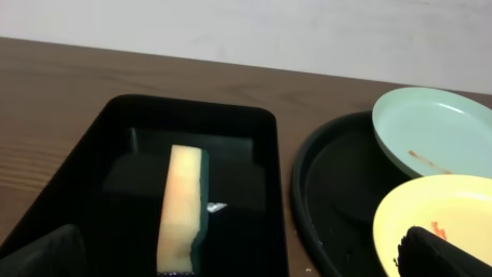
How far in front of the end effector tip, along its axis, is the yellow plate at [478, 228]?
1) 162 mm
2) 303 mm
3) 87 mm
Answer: 1) 162 mm
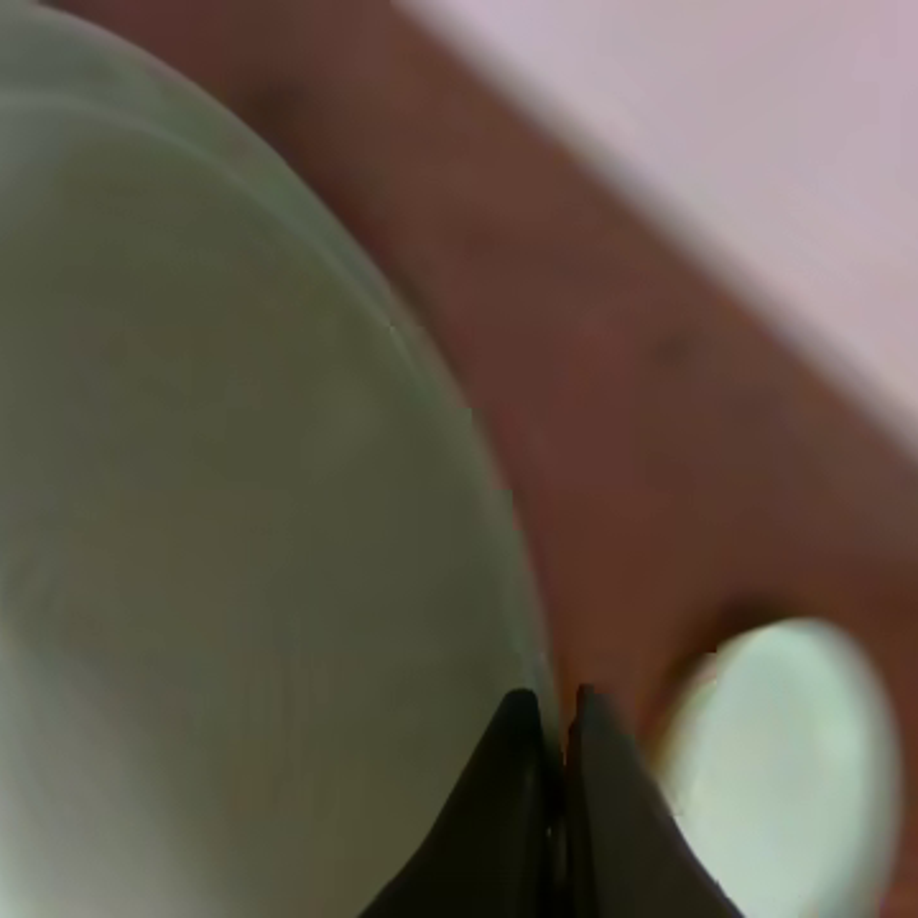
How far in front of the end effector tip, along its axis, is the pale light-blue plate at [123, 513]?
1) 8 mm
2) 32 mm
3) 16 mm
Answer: 2) 32 mm
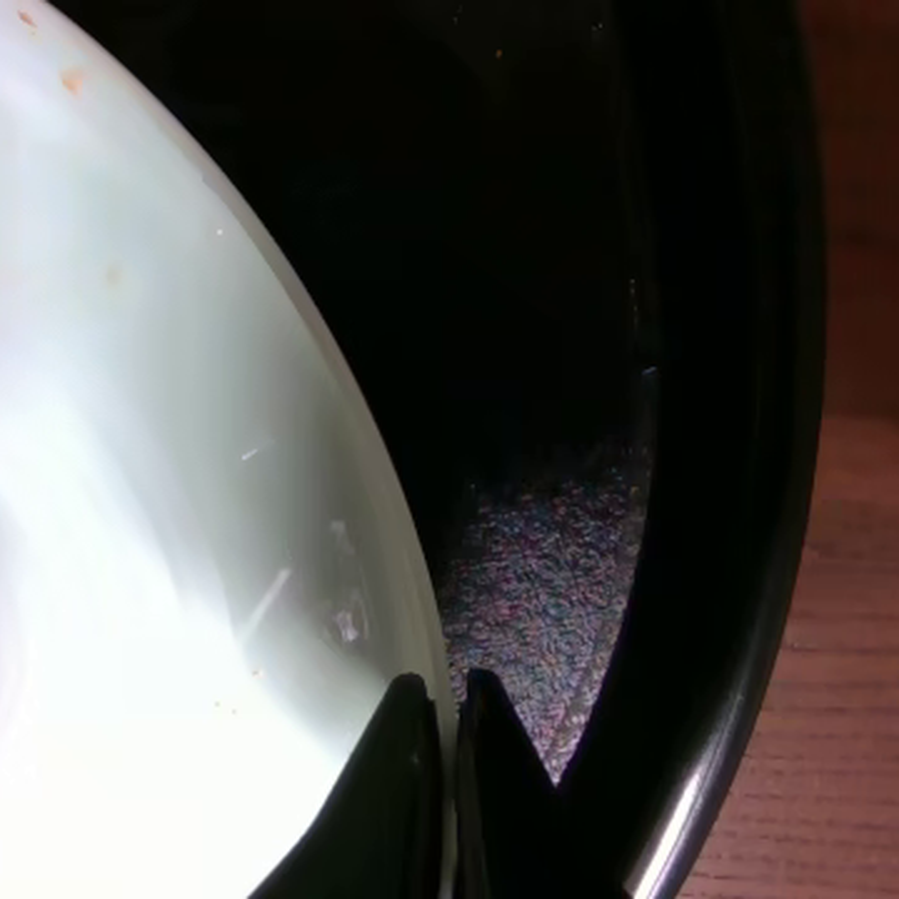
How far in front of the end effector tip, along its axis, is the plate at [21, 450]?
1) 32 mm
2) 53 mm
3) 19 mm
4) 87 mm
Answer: 1) 32 mm
